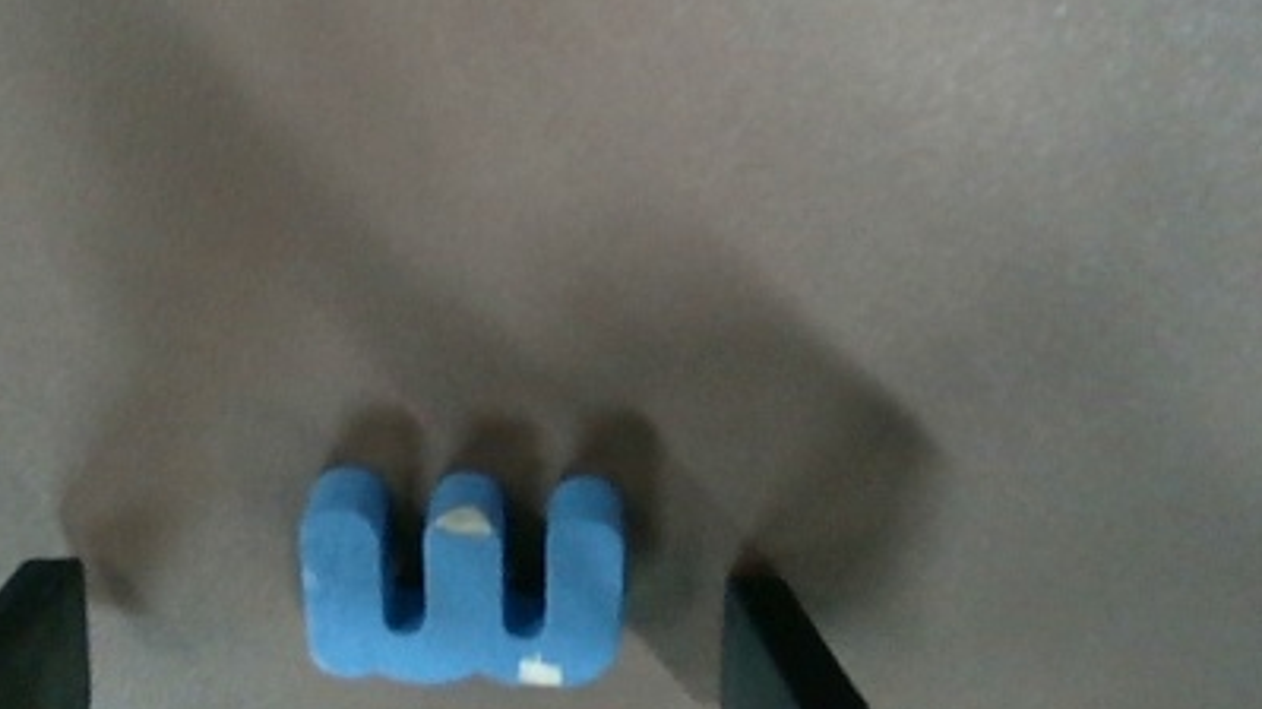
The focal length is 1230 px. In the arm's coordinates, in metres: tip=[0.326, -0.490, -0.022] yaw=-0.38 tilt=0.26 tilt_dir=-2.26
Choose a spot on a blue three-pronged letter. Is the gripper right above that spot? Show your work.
Blue three-pronged letter: at (466, 577)
Where the gripper would land: (404, 648)
Offset right in the image ≈ 0.011 m
Offset up in the image ≈ 0.029 m
Image right, in the arm's axes = (cos(yaw), sin(yaw)) = (cos(-0.38), sin(-0.38)) = (0.929, -0.371)
Image up, in the arm's axes = (-sin(yaw), cos(yaw)) = (0.371, 0.929)
Move = offset right × image right + offset up × image up = 0.011 × (0.929, -0.371) + 0.029 × (0.371, 0.929) = (0.021, 0.023) m
Goal = tip + move = (0.326, -0.490) + (0.021, 0.023) = (0.347, -0.467) m
Distance to move = √(0.021² + 0.023²) = 0.031 m
Lined up (within 0.02 m)? 0.031 ≥ 0.02, so no
